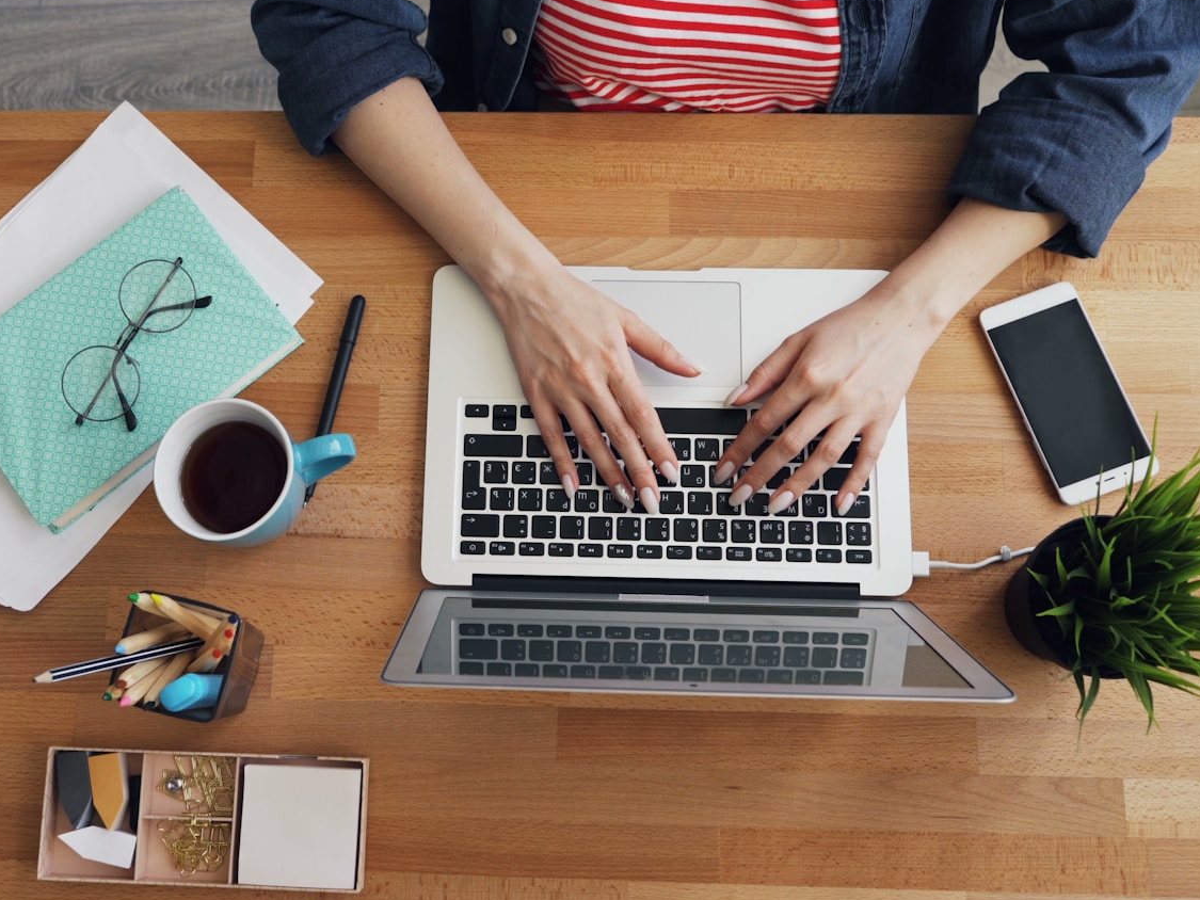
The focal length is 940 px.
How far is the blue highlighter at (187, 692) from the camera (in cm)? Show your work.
Edges: (158, 696), (221, 686)
Physical size across the line of sight: about 4.6 cm
Apparent size = sqrt((221 - 158)^2 + (696 - 686)^2) = 64 px
Depth = focal length * physical size / apparent size = 940 * 4.6 / 64 = 67.6 cm
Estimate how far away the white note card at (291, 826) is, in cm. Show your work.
Edges: (239, 826), (360, 826)
Physical size across the line of sight: about 9.6 cm
Apparent size = 360 - 239 = 121 px
Depth = focal length * physical size / apparent size = 940 * 9.6 / 121 = 74.6 cm
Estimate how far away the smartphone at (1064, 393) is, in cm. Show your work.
Edges: (1020, 296), (1115, 491)
Physical size across the line of sight: about 18.8 cm
Apparent size = sqrt((1115 - 1020)^2 + (491 - 296)^2) = 217 px
Depth = focal length * physical size / apparent size = 940 * 18.8 / 217 = 81.4 cm
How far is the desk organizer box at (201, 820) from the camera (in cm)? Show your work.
Edges: (41, 816), (365, 828)
Physical size across the line of sight: about 26.1 cm
Apparent size = sqrt((365 - 41)^2 + (828 - 816)^2) = 324 px
Depth = focal length * physical size / apparent size = 940 * 26.1 / 324 = 75.7 cm
